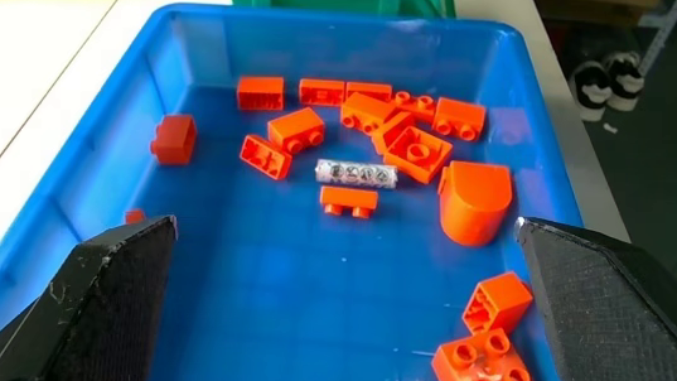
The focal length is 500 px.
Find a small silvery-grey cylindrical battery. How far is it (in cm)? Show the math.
Position in the image: (343, 173)
Edges: (315, 170), (395, 177)
Size in the image = √((395 - 315)² + (177 - 170)²) = 80 px
True size ≈ 4.6 cm
Depth = focal length × true size / size in the image = 500 × 4.6 / 80 = 28.8 cm
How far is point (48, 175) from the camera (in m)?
0.222
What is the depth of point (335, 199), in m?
0.270
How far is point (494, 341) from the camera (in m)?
0.208
